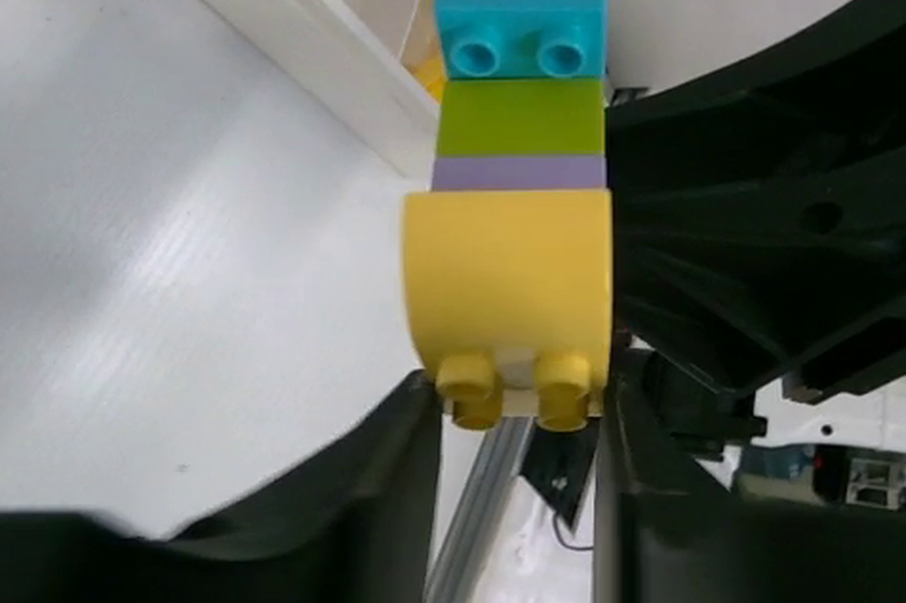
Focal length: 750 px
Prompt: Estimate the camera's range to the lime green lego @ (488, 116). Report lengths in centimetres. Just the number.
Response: 14.1

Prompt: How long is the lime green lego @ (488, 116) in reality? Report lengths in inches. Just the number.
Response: 1.2

